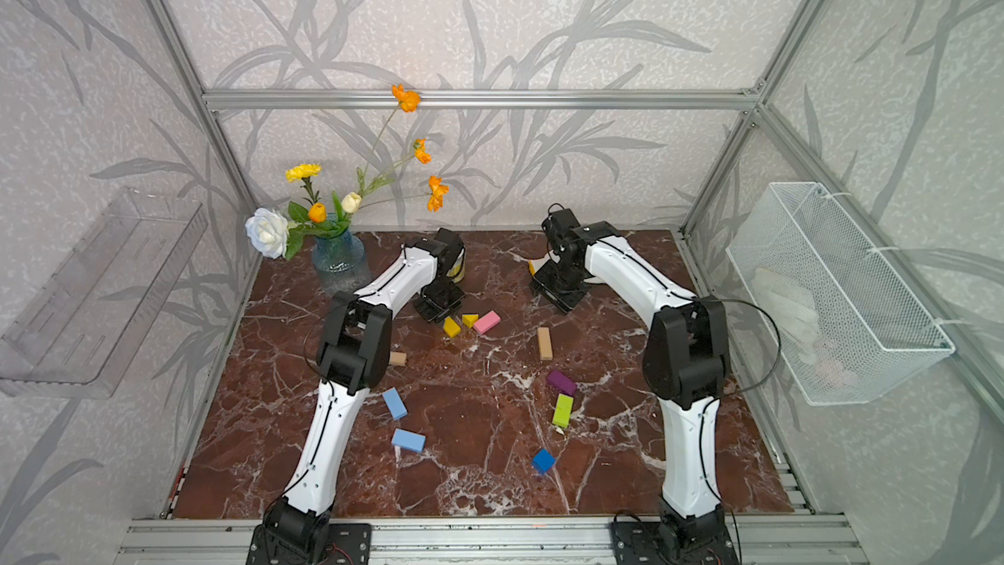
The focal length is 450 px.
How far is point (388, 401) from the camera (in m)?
0.912
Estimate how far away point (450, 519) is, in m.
0.780
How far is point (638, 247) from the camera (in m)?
1.200
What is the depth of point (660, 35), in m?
0.889
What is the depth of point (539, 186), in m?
1.176
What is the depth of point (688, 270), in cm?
115.7
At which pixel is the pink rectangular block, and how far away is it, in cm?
(486, 322), 103.4 cm
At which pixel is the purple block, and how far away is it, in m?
(564, 382), 0.948 m
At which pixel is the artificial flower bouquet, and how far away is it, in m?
(271, 232), 0.760 m
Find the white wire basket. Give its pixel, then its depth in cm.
(859, 335), 61.1 cm
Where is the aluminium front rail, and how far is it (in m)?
(772, 548), 0.766 m
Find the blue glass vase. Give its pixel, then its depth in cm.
(344, 253), 101.2 cm
